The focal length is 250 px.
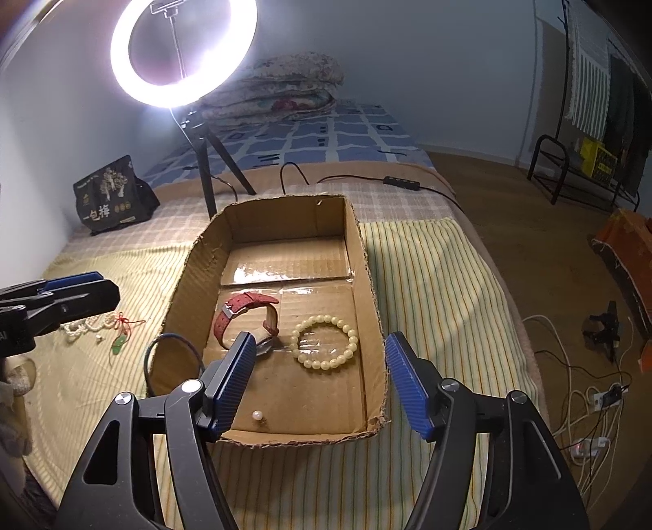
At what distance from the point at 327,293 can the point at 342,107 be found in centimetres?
127.7

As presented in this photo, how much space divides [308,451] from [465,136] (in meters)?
1.89

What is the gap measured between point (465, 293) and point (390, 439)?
0.18 meters

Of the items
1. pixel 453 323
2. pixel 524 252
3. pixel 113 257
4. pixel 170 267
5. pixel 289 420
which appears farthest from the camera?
pixel 524 252

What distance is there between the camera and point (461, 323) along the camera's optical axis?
0.739 ft

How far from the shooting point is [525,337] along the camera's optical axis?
0.21m

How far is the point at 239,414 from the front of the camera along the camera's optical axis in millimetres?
183

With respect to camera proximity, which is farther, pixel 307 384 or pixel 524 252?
pixel 524 252

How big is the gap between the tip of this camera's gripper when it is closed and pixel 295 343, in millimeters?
101

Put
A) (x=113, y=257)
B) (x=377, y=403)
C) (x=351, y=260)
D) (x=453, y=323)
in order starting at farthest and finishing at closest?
(x=113, y=257) > (x=351, y=260) > (x=453, y=323) > (x=377, y=403)

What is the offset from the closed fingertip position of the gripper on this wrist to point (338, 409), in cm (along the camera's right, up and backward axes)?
(1.4, -7.6, -5.3)

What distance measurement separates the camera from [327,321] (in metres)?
0.24

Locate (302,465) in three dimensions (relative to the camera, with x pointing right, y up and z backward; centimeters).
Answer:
(-1.4, -15.3, -15.3)

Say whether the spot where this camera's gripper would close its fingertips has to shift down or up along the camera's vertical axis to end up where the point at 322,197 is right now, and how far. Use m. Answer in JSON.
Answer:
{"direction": "up", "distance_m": 0.126}

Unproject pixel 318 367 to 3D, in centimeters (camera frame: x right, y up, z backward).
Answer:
(-0.2, -8.3, -20.4)

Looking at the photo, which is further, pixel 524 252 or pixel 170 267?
pixel 524 252

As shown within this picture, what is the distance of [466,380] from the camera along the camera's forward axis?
0.19 meters

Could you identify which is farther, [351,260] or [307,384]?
[351,260]

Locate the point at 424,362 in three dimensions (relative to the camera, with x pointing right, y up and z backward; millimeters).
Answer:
(40, -36, -87)

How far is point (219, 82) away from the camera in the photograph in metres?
0.27

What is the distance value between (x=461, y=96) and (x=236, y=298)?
5.866ft

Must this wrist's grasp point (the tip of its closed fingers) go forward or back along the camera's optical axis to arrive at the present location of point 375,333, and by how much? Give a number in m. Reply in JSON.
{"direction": "forward", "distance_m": 0.049}

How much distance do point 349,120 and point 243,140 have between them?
45.1 centimetres

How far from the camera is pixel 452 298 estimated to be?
25.0cm

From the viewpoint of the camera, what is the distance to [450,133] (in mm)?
1352

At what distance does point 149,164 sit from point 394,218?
992mm

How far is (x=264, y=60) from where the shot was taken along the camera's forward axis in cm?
77.1
